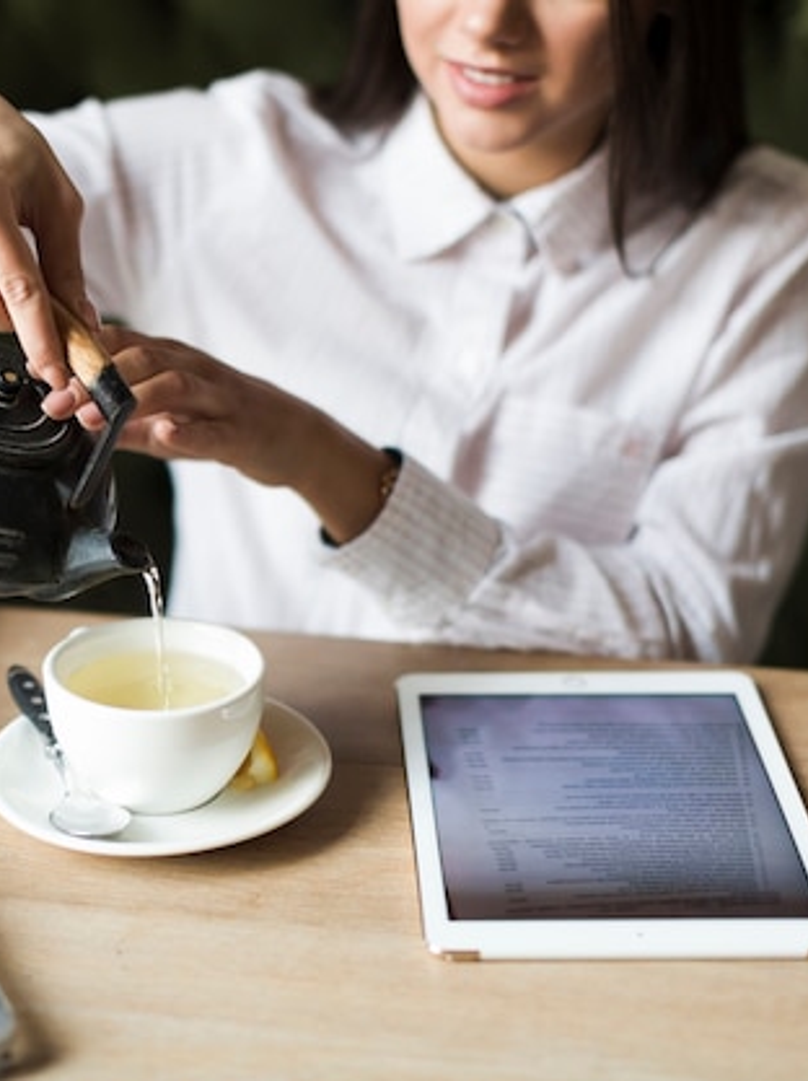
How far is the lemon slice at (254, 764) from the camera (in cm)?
96.4
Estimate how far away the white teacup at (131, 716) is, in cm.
92.2
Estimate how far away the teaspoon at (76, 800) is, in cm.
93.1
